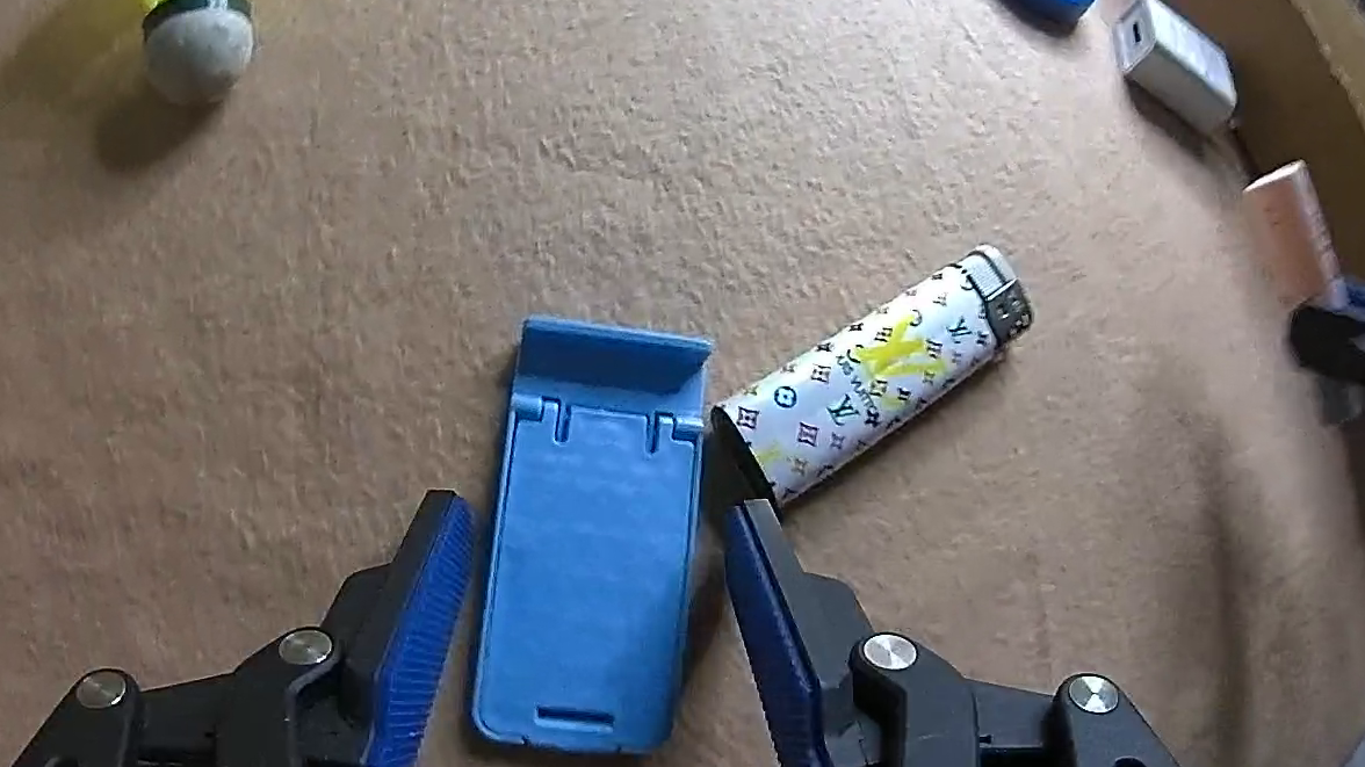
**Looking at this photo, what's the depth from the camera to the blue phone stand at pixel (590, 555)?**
12.1 cm

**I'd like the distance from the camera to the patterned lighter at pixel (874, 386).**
13.2 cm

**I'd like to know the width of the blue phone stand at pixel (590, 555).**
3.7 cm

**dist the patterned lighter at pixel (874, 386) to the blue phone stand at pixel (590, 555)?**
6.3 cm

